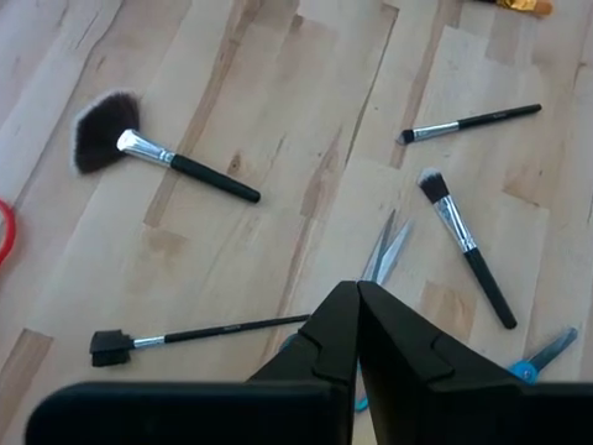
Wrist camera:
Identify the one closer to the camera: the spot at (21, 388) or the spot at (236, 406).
The spot at (236, 406)
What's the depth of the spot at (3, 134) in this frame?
32.2 cm
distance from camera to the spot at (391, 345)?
7.1 cm
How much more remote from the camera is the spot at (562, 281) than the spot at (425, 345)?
23.9 cm
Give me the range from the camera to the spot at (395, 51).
35.5 cm
